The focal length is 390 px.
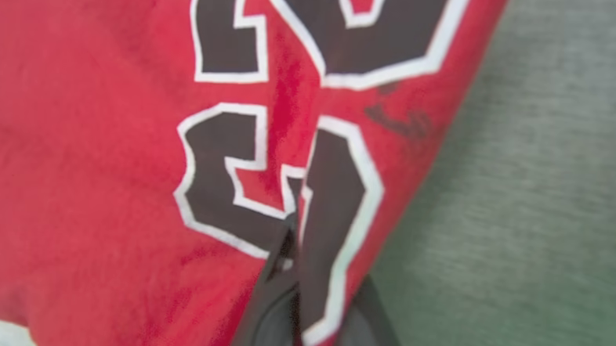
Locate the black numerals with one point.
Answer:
(338,200)

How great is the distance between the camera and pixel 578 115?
0.09m

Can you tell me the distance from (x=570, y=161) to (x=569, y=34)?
0.03m

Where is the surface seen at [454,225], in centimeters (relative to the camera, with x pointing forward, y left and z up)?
(9.7, -3.8, -1.3)

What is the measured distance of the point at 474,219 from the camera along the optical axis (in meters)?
0.10

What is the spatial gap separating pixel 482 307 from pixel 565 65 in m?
0.06

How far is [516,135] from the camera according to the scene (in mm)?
93

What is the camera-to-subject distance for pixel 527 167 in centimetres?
9.2

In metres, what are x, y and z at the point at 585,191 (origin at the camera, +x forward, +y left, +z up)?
(0.086, -0.064, -0.004)

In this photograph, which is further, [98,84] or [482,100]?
[98,84]

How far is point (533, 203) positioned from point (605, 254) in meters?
0.02

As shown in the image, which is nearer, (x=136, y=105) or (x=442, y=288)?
(x=442, y=288)

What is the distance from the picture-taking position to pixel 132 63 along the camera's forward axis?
0.445 ft

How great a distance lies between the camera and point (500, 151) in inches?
3.71

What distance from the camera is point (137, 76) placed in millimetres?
134

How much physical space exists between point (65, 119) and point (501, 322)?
16.3cm

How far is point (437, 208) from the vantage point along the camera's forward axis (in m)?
0.10
